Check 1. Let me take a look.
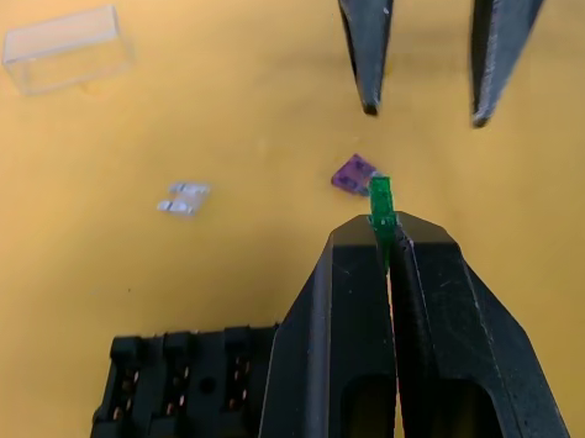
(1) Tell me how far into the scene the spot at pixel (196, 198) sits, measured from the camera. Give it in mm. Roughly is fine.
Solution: 221 mm
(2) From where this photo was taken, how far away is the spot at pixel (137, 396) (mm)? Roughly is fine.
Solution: 145 mm
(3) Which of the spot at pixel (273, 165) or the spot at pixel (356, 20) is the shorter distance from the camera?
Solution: the spot at pixel (356, 20)
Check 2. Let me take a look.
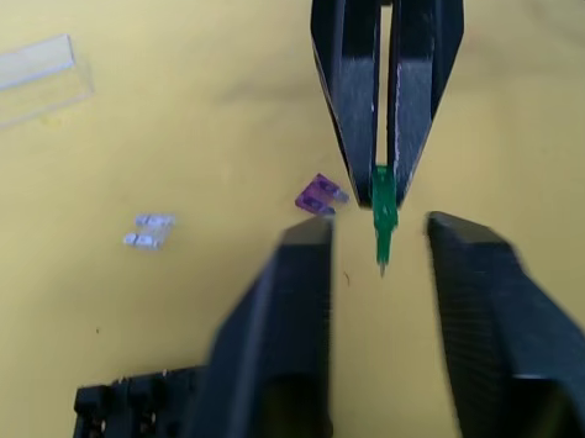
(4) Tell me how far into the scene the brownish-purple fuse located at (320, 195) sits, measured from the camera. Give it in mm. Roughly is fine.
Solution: 220 mm
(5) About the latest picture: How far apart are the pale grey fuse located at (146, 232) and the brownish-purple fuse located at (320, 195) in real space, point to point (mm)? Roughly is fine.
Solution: 80 mm
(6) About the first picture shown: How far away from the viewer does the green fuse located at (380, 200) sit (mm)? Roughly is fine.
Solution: 94 mm
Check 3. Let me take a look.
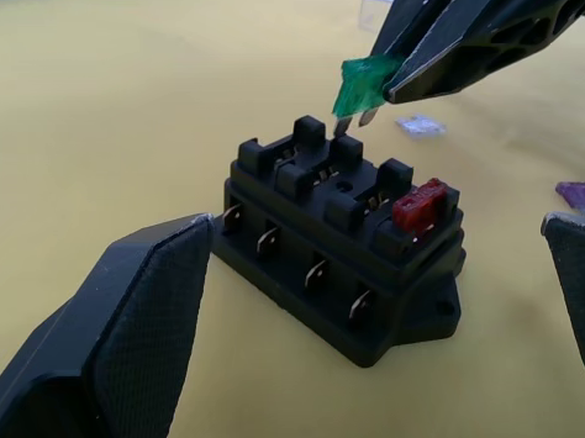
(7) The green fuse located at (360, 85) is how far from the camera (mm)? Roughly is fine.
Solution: 106 mm
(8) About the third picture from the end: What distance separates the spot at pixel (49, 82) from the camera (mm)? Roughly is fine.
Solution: 294 mm
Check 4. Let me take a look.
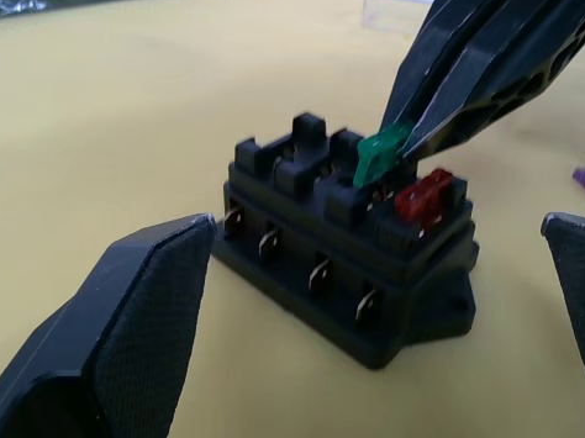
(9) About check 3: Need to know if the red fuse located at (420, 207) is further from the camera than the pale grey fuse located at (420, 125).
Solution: no
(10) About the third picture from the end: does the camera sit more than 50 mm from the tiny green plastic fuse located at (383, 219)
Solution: yes
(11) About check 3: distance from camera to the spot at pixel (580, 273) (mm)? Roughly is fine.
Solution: 85 mm
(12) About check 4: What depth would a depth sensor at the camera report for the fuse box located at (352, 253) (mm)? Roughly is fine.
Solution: 122 mm
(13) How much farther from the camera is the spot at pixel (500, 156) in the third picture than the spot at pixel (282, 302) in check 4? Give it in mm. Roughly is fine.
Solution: 78 mm
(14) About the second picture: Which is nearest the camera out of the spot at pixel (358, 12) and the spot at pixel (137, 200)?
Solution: the spot at pixel (358, 12)
